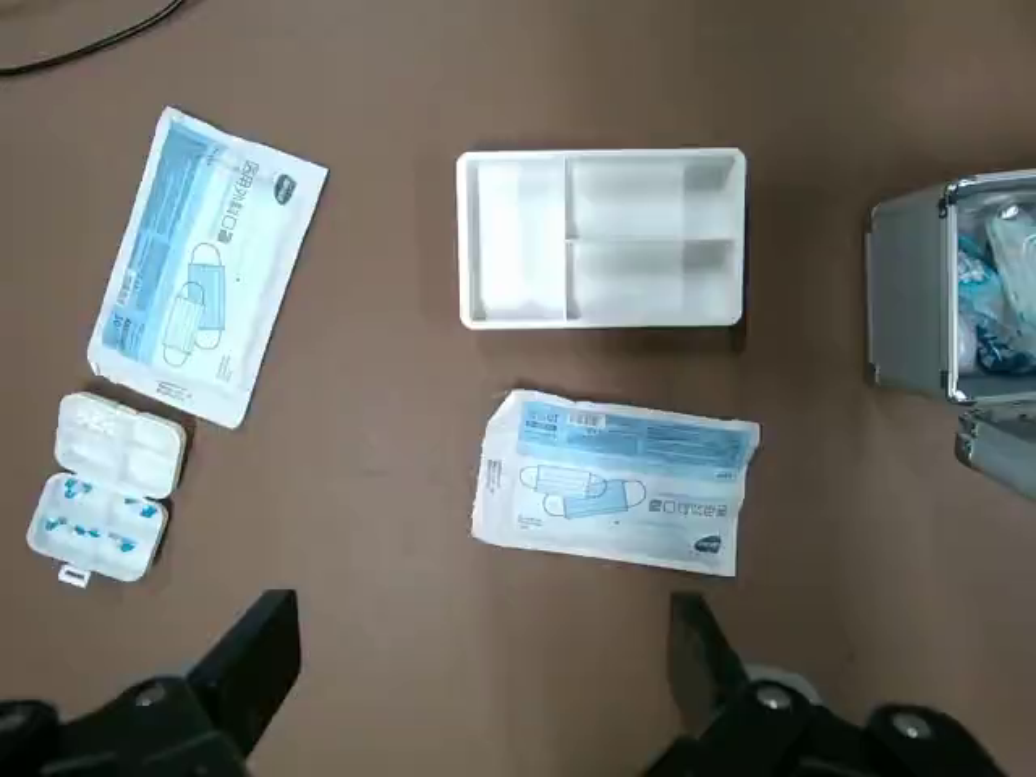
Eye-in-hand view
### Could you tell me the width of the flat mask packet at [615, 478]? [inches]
5.6in

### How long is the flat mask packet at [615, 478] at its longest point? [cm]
24.2cm

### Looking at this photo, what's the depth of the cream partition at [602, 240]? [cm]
54.5cm

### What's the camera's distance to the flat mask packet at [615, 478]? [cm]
56.0cm

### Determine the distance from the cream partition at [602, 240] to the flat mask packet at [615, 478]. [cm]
20.9cm

